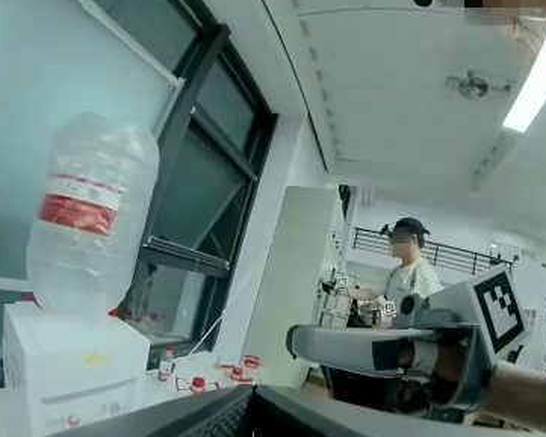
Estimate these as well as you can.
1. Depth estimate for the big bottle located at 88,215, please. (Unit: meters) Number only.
0.367
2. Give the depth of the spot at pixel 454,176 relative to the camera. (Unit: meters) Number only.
2.571
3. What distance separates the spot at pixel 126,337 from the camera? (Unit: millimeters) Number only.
405
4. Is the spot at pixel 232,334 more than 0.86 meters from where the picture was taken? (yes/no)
Yes
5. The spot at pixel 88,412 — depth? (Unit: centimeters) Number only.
27.5
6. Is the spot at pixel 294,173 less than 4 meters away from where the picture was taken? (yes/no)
Yes
